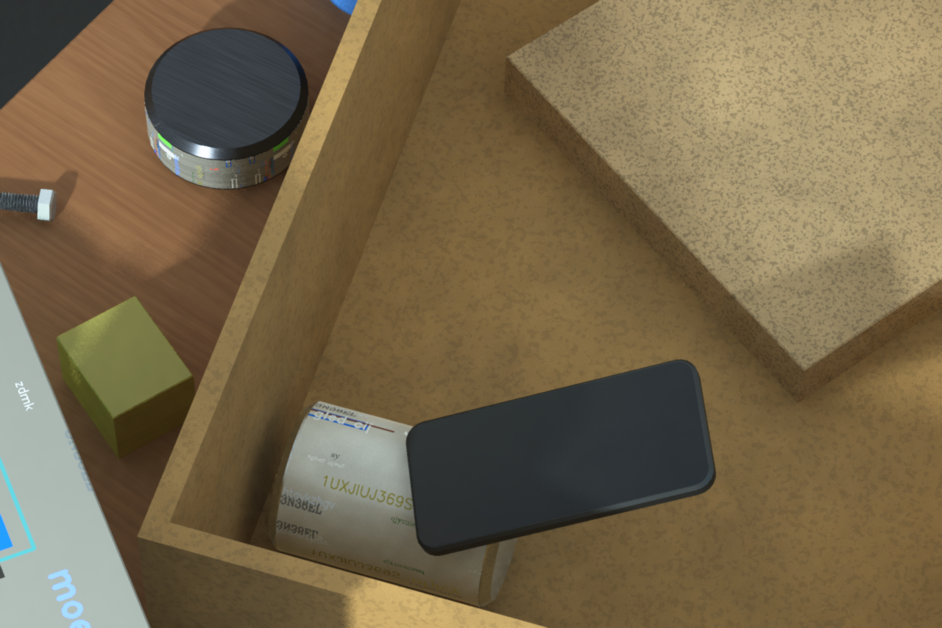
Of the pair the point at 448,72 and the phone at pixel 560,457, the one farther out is the point at 448,72.
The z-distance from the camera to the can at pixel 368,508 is 1.59 m.
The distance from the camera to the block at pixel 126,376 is 1.66 m.
